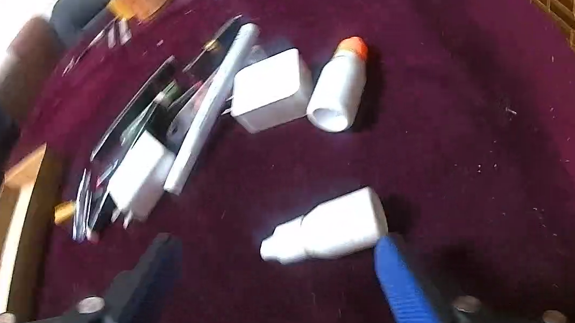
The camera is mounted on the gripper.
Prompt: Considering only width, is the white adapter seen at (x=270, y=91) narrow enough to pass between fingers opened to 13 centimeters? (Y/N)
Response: Y

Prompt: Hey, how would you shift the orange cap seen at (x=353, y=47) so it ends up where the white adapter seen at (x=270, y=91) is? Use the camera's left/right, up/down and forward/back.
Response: Left: 5.4 centimeters, down: 2.9 centimeters, forward: 0.8 centimeters

